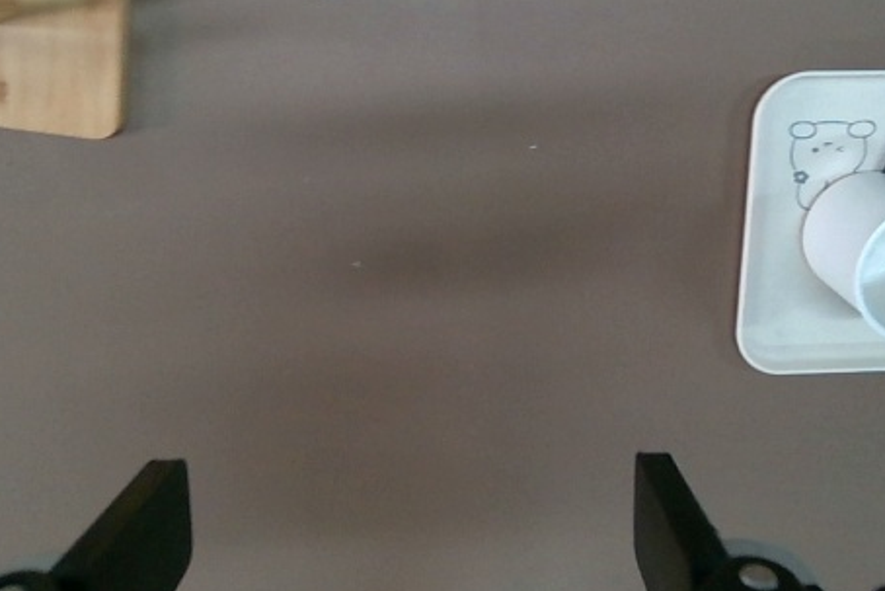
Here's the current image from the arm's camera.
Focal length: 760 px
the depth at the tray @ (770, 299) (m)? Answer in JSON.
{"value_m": 0.541}

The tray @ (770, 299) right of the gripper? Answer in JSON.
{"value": true}

